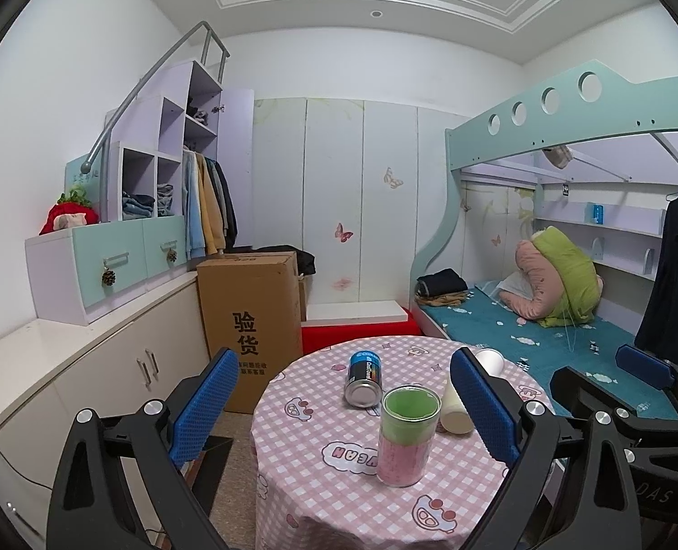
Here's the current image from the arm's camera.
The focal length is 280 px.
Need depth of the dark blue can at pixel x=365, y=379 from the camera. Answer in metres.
Roughly 0.44 m.

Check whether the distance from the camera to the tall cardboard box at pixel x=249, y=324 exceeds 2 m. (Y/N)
N.

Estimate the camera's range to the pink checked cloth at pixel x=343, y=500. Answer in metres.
Roughly 0.26 m.

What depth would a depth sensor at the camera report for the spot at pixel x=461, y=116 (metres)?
Roughly 1.74 m.

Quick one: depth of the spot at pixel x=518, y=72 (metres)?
Roughly 1.67 m.

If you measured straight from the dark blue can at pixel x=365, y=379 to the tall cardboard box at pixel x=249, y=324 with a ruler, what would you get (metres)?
Roughly 0.90 m.

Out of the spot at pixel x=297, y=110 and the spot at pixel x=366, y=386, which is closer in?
The spot at pixel x=366, y=386.

